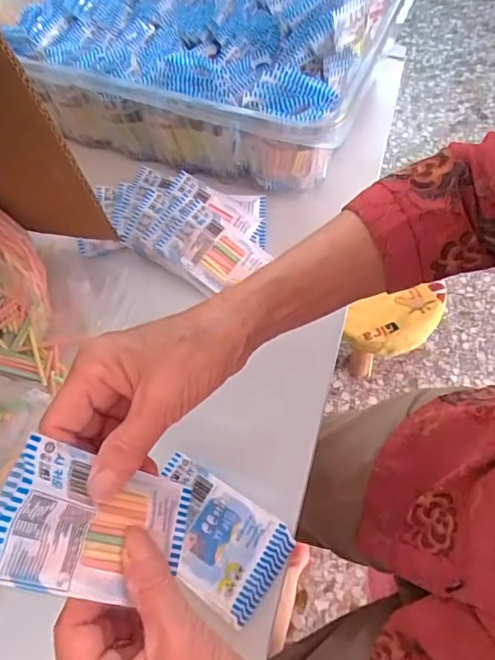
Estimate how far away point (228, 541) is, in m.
0.364
